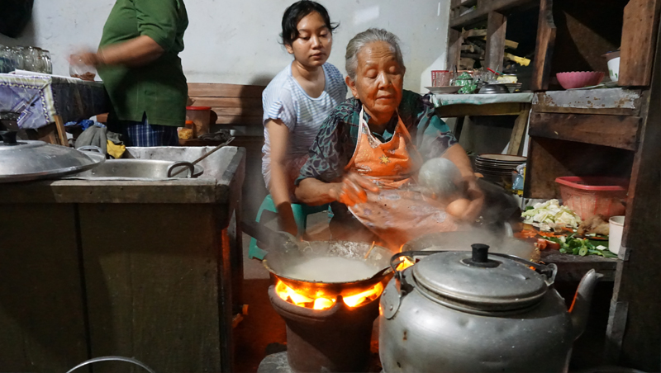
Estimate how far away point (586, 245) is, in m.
2.203
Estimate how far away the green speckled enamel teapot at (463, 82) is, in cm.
431.6
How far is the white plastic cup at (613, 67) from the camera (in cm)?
225.0
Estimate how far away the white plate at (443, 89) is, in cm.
435.5
